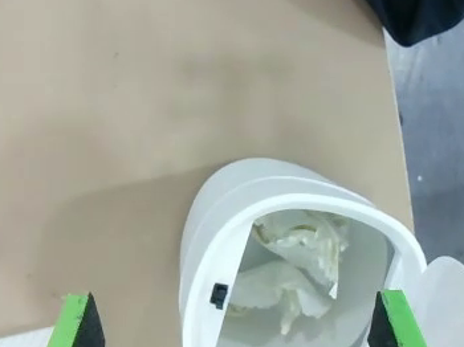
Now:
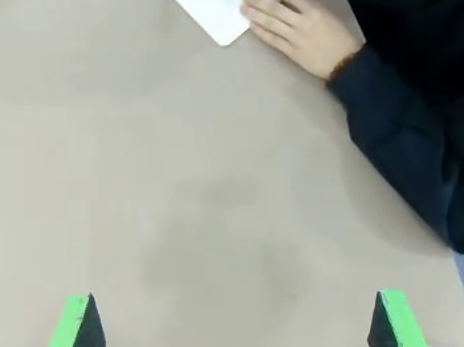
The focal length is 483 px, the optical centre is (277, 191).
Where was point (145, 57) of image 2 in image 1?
out of view
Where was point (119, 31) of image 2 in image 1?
out of view
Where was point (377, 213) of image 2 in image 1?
out of view
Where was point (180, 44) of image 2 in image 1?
out of view
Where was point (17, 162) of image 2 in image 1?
out of view
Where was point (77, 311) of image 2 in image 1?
on the gripper
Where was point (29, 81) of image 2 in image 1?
out of view
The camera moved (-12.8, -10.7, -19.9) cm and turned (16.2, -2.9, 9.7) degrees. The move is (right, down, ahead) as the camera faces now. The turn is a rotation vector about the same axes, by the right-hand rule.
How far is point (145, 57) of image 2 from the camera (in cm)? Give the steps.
In image 1: out of view, so can't triangulate
Depth ~ 54.8 cm
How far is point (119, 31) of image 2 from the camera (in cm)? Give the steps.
In image 1: out of view, so can't triangulate
Depth ~ 54.7 cm
